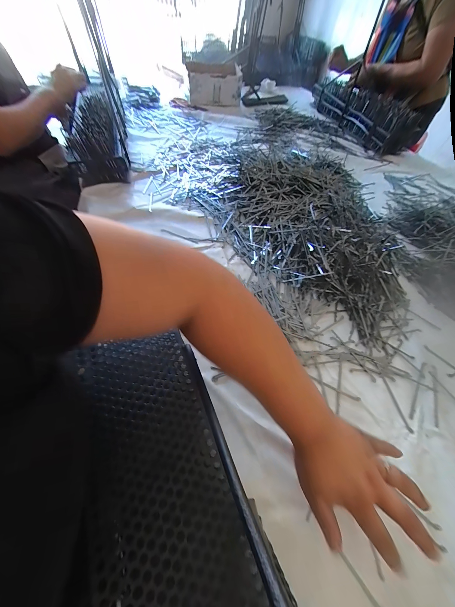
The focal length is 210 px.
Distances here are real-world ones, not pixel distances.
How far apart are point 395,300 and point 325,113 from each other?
111.0 cm

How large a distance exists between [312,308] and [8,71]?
102.2cm

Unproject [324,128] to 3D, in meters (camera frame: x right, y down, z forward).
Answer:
(0.448, -0.806, 0.978)

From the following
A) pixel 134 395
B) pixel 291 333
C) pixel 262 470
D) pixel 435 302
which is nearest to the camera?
pixel 134 395

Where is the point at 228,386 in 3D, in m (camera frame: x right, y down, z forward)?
(0.002, 0.142, 0.362)

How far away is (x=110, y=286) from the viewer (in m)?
0.167

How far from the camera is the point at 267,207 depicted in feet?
1.849

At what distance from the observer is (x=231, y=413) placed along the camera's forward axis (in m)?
0.339

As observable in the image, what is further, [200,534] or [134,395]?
[134,395]

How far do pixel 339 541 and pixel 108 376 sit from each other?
322 mm

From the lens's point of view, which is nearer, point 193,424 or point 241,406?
point 193,424

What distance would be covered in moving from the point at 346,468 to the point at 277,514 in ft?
0.403

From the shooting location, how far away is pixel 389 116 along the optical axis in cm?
79.2

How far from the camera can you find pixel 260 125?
950 mm

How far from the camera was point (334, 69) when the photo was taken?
1025 millimetres

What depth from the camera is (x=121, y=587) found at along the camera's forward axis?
0.187m

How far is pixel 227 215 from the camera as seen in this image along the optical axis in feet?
1.984

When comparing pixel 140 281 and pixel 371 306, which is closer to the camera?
pixel 140 281

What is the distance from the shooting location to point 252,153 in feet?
2.678

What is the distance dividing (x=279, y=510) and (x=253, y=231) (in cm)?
55.4

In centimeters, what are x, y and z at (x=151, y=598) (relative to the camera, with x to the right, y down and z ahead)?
(-6.7, 25.9, 18.7)

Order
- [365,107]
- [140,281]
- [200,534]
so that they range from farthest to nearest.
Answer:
1. [365,107]
2. [200,534]
3. [140,281]

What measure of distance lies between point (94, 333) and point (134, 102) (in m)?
1.177
